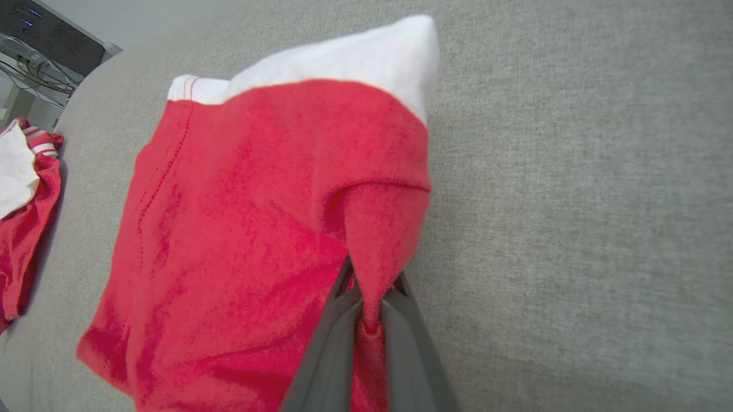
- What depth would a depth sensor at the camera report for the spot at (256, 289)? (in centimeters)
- 11.8 cm
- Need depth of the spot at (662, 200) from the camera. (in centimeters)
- 9.0 cm
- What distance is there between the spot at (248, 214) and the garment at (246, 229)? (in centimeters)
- 0.6 cm
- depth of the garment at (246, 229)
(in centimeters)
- 12.3 cm
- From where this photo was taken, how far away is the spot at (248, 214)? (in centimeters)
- 12.4 cm
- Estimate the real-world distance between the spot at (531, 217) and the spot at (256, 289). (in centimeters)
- 11.2 cm
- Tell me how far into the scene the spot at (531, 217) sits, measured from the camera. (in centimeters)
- 10.4 cm
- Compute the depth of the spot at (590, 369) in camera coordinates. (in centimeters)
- 8.5 cm
